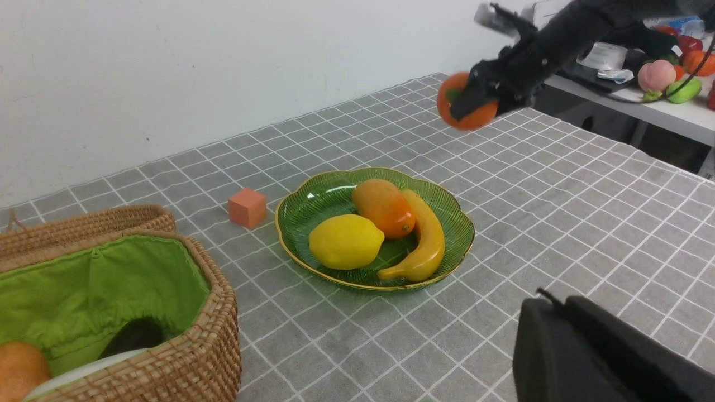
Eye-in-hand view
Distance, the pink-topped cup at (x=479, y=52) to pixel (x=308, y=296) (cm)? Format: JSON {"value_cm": null}
Please tell me whether pixel (x=390, y=273) or pixel (x=300, y=79) is farther from the camera. Format: JSON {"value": "pixel (x=300, y=79)"}
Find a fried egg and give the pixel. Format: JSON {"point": null}
Where in the image do you see any basket, and how far from the camera (in cm)? Format: JSON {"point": [218, 312], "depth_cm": 39.3}
